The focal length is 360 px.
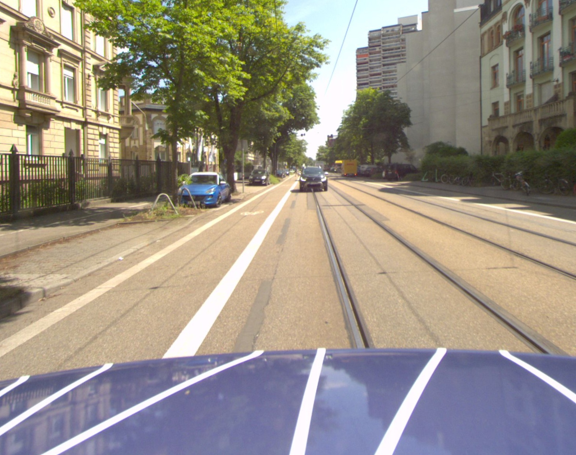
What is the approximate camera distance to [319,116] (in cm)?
4672

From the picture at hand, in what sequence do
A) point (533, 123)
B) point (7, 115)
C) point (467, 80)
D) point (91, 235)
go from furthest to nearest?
point (467, 80) > point (533, 123) > point (7, 115) > point (91, 235)

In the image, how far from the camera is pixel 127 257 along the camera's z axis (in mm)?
7641

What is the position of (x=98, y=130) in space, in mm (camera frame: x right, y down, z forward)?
(-12853, -6796, 25124)

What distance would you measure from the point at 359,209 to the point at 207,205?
6058mm

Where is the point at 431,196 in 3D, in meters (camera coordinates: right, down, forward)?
(7.45, -1.56, 17.57)

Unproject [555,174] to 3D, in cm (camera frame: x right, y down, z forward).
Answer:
(1229, -237, 1496)

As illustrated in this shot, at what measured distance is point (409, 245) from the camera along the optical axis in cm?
721

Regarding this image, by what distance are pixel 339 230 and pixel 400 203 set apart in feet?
21.4

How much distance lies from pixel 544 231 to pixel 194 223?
9.69m

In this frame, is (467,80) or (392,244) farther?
(467,80)

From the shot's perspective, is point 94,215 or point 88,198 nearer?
point 94,215

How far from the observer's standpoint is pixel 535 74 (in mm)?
22257

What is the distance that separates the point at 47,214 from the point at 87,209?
2112mm

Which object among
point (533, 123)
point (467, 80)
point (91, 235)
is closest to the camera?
point (91, 235)

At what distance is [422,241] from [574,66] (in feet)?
72.4

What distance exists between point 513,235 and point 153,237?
8862 millimetres

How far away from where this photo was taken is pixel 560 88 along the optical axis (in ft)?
68.0

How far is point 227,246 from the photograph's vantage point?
8234mm

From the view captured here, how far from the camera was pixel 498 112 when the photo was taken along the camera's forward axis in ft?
98.0

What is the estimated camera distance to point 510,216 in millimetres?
10428

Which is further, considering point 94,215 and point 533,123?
point 533,123

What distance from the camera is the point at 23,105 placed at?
18.3m
